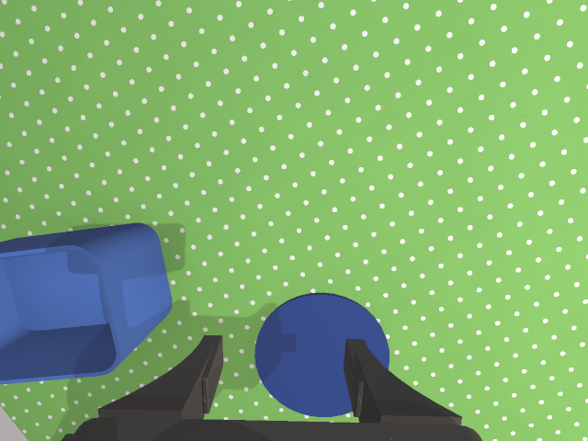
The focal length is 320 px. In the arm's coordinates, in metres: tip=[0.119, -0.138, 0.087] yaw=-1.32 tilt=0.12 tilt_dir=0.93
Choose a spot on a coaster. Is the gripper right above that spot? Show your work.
Coaster: pixel (314, 351)
Where the gripper would land: (296, 270)
Offset right in the image ≈ 0.016 m
Offset up in the image ≈ -0.063 m
Image right, in the arm's axes = (cos(yaw), sin(yaw)) = (cos(-1.32), sin(-1.32)) = (0.248, -0.969)
Image up, in the arm's axes = (-sin(yaw), cos(yaw)) = (0.969, 0.248)
Move = offset right × image right + offset up × image up = 0.016 × (0.248, -0.969) + (-0.063) × (0.969, 0.248) = (-0.057, -0.031) m
New position = tip + move = (0.119, -0.138) + (-0.057, -0.031) = (0.062, -0.169) m
Length of the move = √((-0.057)² + (-0.031)²) = 0.065 m
Lined up (within 0.02 m)? 0.065 ≥ 0.02, so no
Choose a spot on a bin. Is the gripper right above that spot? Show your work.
Bin: pixel (71, 303)
Where the gripper would land: (296, 270)
Offset right in the image ≈ -0.179 m
Offset up in the image ≈ -0.038 m
Image right, in the arm's axes = (cos(yaw), sin(yaw)) = (cos(-1.32), sin(-1.32)) = (0.248, -0.969)
Image up, in the arm's axes = (-sin(yaw), cos(yaw)) = (0.969, 0.248)
Move = offset right × image right + offset up × image up = -0.179 × (0.248, -0.969) + (-0.038) × (0.969, 0.248) = (-0.081, 0.164) m
New position = tip + move = (0.119, -0.138) + (-0.081, 0.164) = (0.038, 0.026) m
Length of the move = √((-0.081)² + 0.164²) = 0.183 m
Lined up (within 0.02 m)? 0.183 ≥ 0.02, so no
